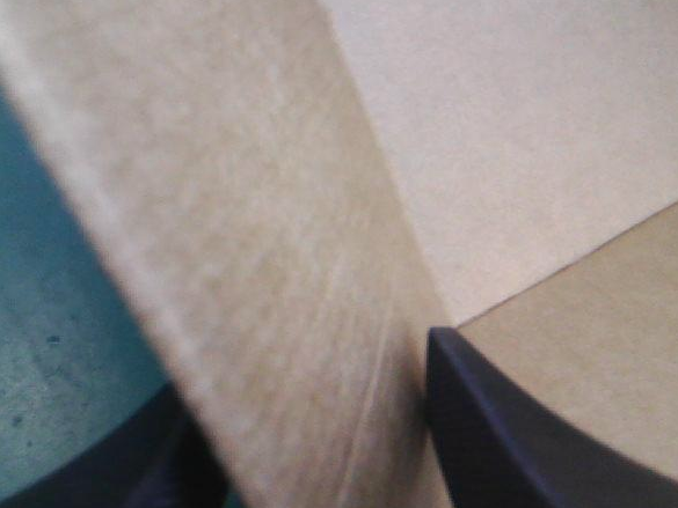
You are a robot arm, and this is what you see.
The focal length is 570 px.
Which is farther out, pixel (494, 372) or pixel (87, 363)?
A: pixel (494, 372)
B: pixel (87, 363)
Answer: B
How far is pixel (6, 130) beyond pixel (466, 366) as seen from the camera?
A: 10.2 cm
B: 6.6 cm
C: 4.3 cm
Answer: B
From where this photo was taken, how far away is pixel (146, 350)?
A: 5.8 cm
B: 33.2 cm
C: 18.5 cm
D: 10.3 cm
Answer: C
